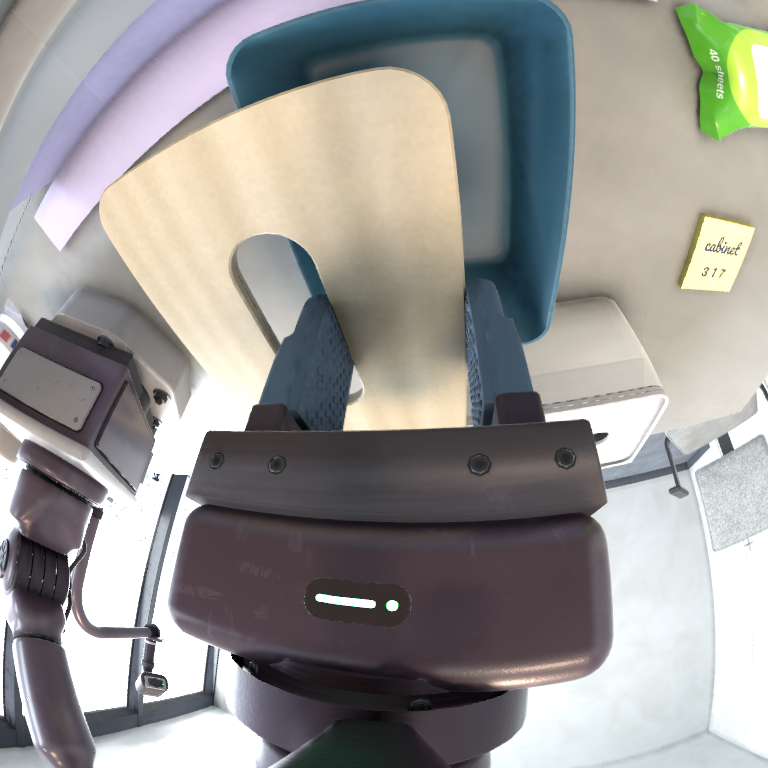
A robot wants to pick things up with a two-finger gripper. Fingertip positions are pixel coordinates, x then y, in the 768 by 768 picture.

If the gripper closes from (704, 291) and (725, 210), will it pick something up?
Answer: Yes

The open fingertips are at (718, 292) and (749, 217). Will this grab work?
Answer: Yes

